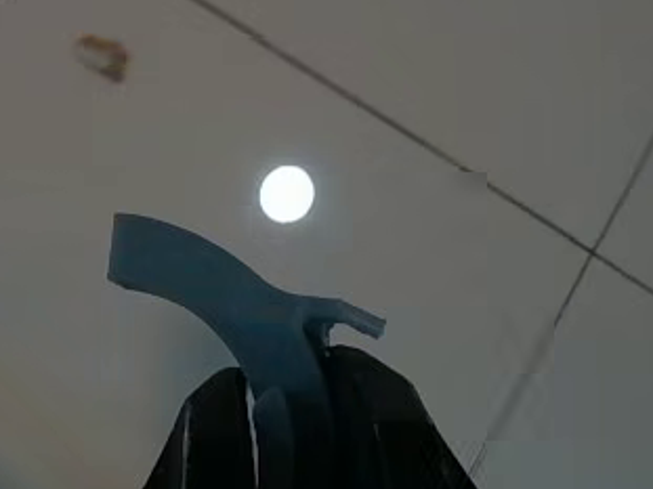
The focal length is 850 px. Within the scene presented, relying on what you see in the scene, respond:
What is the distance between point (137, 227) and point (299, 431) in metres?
0.033

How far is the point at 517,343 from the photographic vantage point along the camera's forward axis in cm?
79.1

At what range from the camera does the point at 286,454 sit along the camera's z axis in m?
0.096

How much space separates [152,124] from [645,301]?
21.18 inches

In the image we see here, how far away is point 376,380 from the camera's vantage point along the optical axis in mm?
95

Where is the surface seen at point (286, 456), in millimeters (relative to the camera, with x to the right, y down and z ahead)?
(-5, 24, 96)

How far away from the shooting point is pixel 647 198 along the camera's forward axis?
0.894 meters

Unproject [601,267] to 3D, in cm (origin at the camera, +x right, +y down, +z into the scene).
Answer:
(26.9, 2.4, 88.5)

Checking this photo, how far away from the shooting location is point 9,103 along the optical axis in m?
0.623

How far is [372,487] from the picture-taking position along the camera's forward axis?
0.083 metres

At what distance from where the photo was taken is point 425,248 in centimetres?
75.2

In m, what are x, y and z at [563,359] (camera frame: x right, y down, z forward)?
(0.232, 0.115, 0.877)

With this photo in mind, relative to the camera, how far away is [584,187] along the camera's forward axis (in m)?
0.828

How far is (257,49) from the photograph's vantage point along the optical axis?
0.684 meters

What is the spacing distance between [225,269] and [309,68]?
62.2cm
